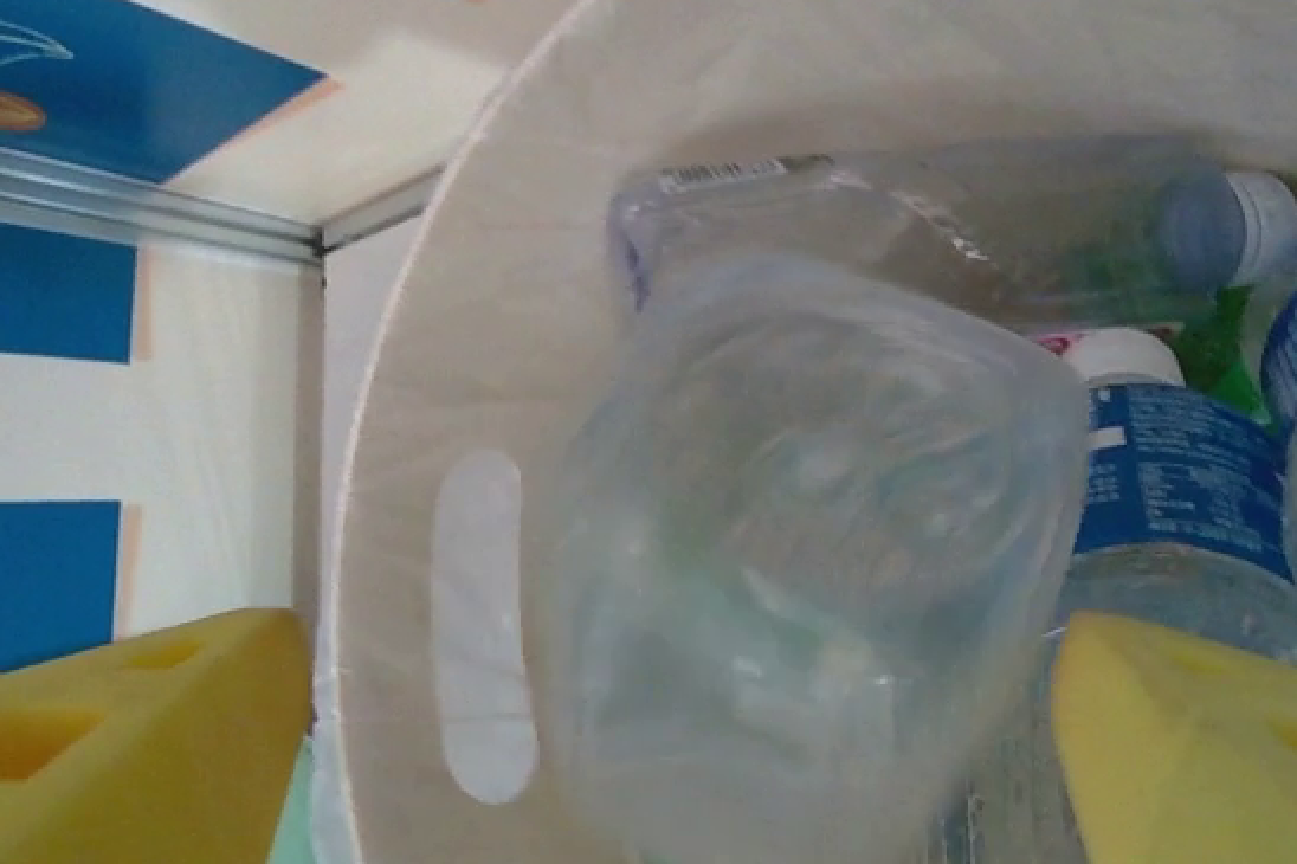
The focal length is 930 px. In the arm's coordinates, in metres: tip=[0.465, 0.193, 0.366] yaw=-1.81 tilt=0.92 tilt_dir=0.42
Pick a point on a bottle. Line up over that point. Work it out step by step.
Bottle: at (1179, 536)
Spot straight below the gripper: (1022, 597)
Gap right in the picture ≈ 0.025 m
Gap up in the picture ≈ 0.011 m
Picture right, in the arm's axes = (cos(yaw), sin(yaw)) = (cos(-1.81), sin(-1.81)) = (-0.237, -0.972)
Picture up, in the arm's axes = (-sin(yaw), cos(yaw)) = (0.972, -0.237)
Move = gap right * picture right + gap up * picture up = 0.025 * (-0.237, -0.972) + 0.011 * (0.972, -0.237) = (0.005, -0.027) m
Goal = tip + move = (0.465, 0.193) + (0.005, -0.027) = (0.470, 0.166) m
Distance to move = sqrt(0.005^2 + (-0.027)^2) = 0.027 m
Lined up to begin with (within 0.02 m)? 0.027 >= 0.02, so no
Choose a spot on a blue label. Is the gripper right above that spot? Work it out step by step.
Blue label: at (1184, 472)
Spot straight below the gripper: (1022, 597)
Gap right in the picture ≈ 0.025 m
Gap up in the picture ≈ 0.024 m
Picture right, in the arm's axes = (cos(yaw), sin(yaw)) = (cos(-1.81), sin(-1.81)) = (-0.237, -0.972)
Picture up, in the arm's axes = (-sin(yaw), cos(yaw)) = (0.972, -0.237)
Move = gap right * picture right + gap up * picture up = 0.025 * (-0.237, -0.972) + 0.024 * (0.972, -0.237) = (0.017, -0.030) m
Goal = tip + move = (0.465, 0.193) + (0.017, -0.030) = (0.482, 0.163) m
Distance to move = sqrt(0.017^2 + (-0.030)^2) = 0.034 m
Lined up (within 0.02 m)? 0.034 >= 0.02, so no
